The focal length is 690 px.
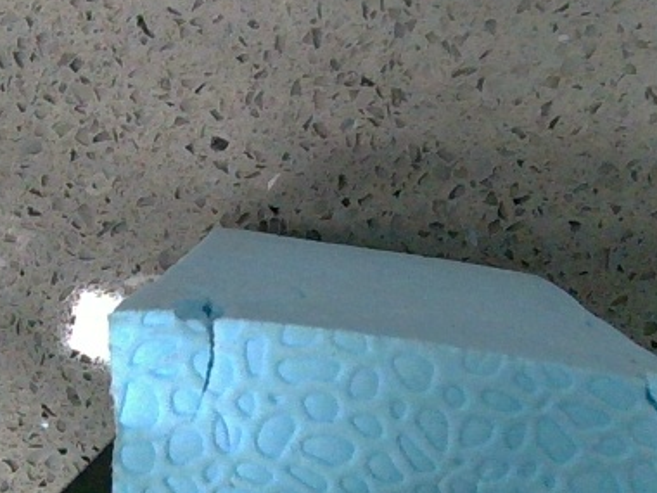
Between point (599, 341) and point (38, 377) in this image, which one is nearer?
point (599, 341)

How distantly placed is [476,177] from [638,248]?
0.03 m

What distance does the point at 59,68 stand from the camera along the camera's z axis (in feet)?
0.40

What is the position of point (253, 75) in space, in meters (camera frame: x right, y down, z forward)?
(-0.013, -0.030, 0.122)

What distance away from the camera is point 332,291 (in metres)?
0.07

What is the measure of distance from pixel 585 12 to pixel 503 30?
0.045 ft

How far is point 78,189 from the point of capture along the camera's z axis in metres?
0.12

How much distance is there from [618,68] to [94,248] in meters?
0.10

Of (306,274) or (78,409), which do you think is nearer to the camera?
(306,274)

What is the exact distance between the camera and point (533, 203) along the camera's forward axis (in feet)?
0.40

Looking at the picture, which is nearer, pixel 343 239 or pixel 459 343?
pixel 459 343

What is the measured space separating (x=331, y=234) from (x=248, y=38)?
38 mm

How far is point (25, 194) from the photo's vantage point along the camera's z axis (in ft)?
0.41

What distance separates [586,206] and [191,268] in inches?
2.94

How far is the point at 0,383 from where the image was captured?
0.422 feet

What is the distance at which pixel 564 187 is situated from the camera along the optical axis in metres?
0.12

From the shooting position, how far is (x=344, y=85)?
0.12m

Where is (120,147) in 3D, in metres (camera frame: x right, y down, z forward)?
(-0.038, -0.018, 0.124)

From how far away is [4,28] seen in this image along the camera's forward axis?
12.3 centimetres

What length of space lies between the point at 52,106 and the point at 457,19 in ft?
0.24

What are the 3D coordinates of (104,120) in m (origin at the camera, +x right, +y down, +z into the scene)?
(-0.041, -0.023, 0.123)

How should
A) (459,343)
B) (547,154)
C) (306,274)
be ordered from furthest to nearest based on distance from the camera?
(547,154) → (306,274) → (459,343)

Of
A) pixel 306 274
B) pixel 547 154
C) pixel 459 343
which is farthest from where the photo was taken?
pixel 547 154
